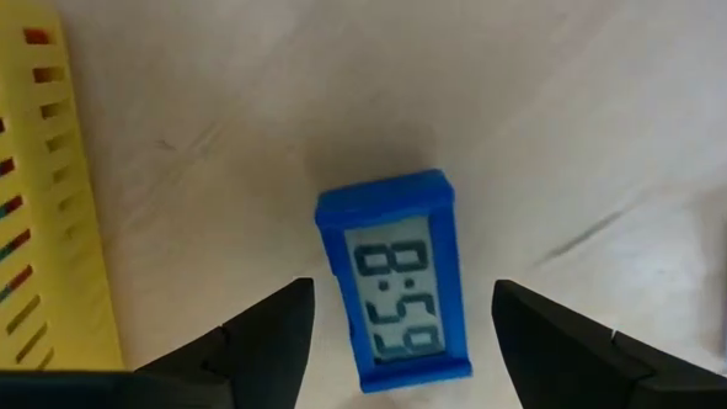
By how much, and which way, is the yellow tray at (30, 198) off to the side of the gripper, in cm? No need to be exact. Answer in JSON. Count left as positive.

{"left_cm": 8}

